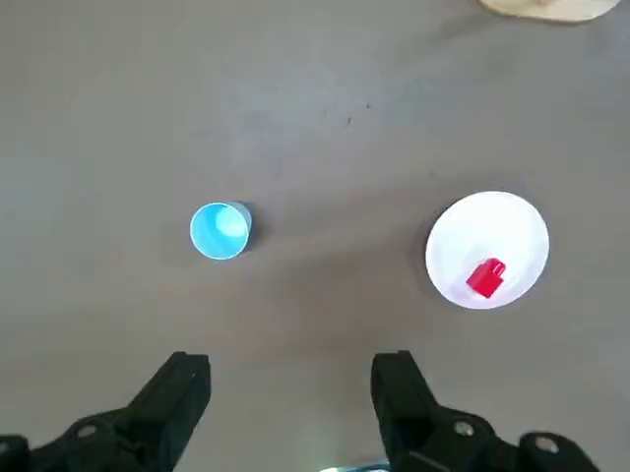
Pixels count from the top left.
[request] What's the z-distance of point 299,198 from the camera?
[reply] That's 57.0 cm.
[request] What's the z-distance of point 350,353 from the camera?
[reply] That's 63.1 cm.
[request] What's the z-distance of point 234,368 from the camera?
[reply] That's 64.1 cm.
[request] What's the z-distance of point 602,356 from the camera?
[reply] That's 62.7 cm.
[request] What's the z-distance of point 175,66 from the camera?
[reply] That's 52.8 cm.
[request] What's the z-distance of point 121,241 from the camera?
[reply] That's 59.0 cm.
